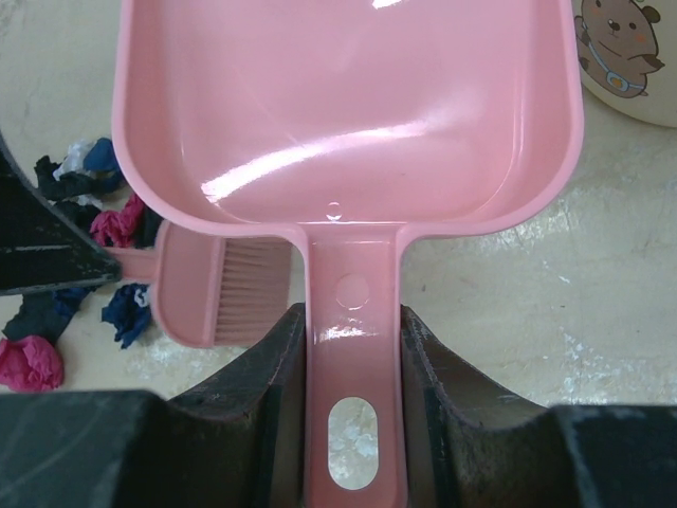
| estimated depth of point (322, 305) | 12.3 centimetres |
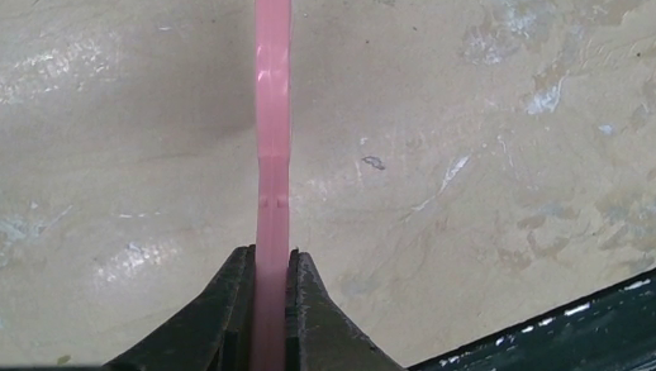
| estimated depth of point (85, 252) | 30.3 centimetres |
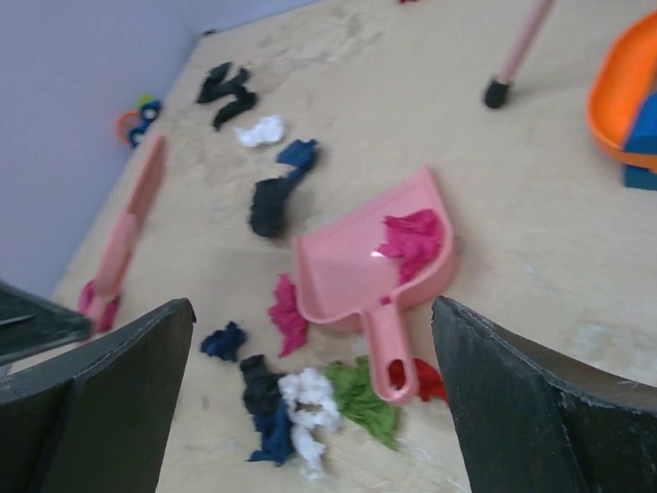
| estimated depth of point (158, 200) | 64.3 centimetres |
